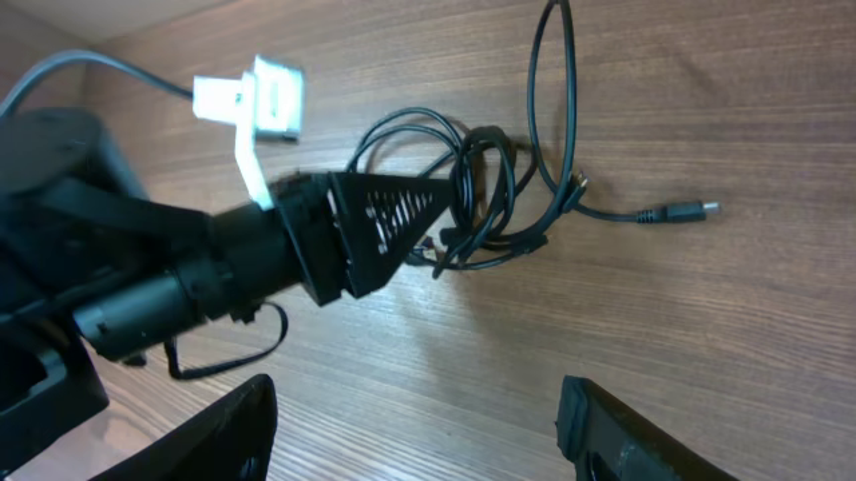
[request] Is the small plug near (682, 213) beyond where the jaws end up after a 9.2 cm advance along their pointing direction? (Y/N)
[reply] Y
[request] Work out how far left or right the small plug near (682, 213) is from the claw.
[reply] Roughly 7.2 in to the right.
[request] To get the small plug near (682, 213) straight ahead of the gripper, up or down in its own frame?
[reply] You'd move down.
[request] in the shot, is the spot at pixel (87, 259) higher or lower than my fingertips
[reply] The spot at pixel (87, 259) is higher in the shot.
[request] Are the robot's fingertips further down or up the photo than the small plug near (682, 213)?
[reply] The robot's fingertips are further down in the photo.
